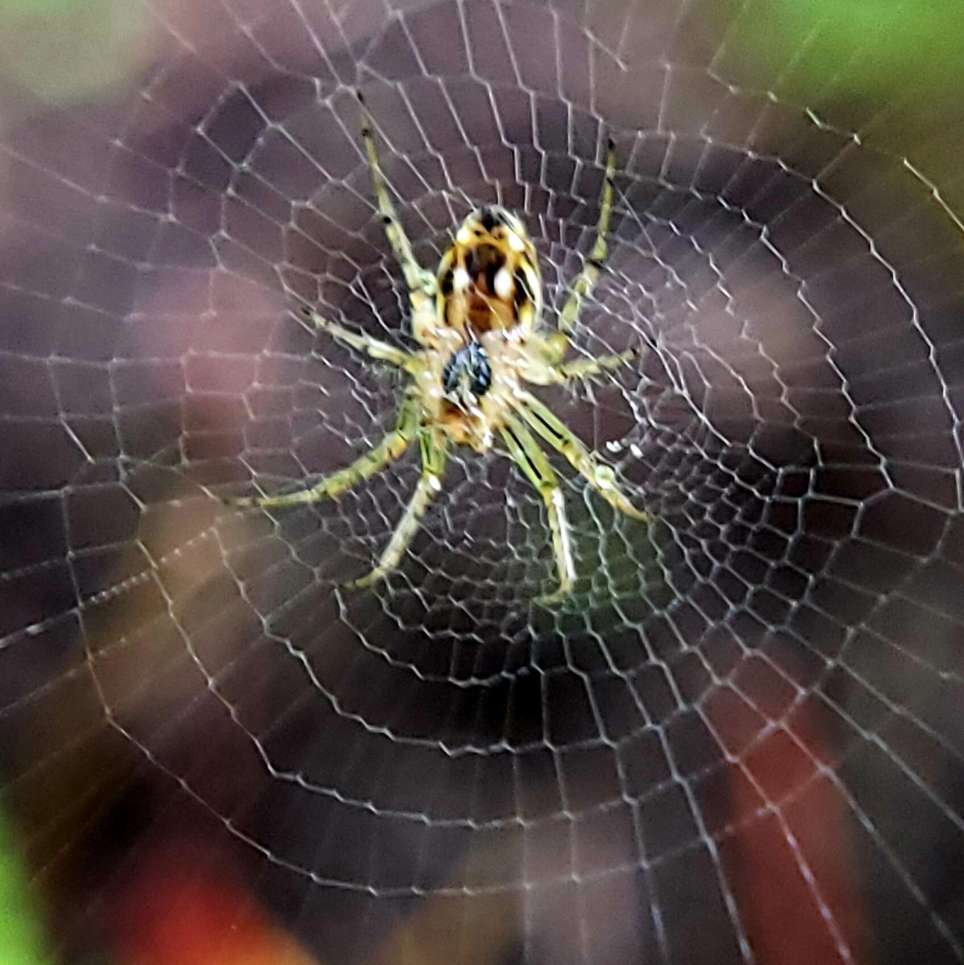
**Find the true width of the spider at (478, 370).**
1.4 centimetres

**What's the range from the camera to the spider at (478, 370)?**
5.6 centimetres

